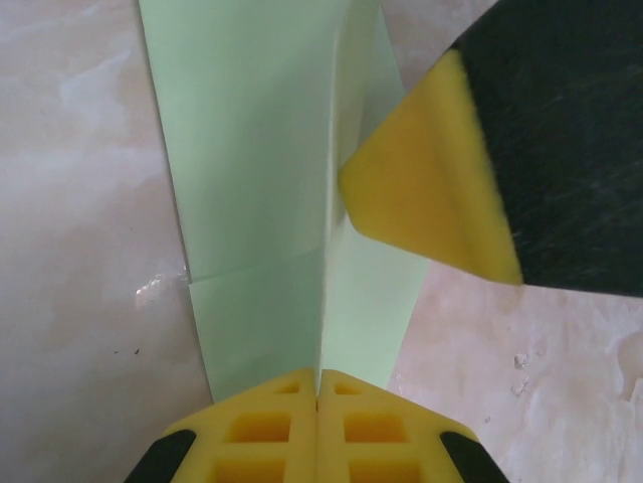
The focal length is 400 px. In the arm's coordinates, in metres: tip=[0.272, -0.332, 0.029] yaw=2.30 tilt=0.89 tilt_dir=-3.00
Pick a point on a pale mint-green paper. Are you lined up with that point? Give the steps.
Pale mint-green paper: pixel (271, 88)
Where the gripper would land if it went straight down: (287, 384)
Offset right in the image ≈ -0.008 m
Offset up in the image ≈ 0.087 m
Image right, in the arm's axes = (cos(yaw), sin(yaw)) = (cos(2.30), sin(2.30)) = (-0.666, 0.746)
Image up, in the arm's axes = (-sin(yaw), cos(yaw)) = (-0.746, -0.666)
Move = offset right · image right + offset up · image up = -0.008 · (-0.666, 0.746) + 0.087 · (-0.746, -0.666) = (-0.060, -0.064) m
Goal = tip + move = (0.272, -0.332) + (-0.060, -0.064) = (0.212, -0.396) m
Distance to move = √((-0.060)² + (-0.064)²) = 0.088 m
Lined up (within 0.02 m)? 0.088 ≥ 0.02, so no
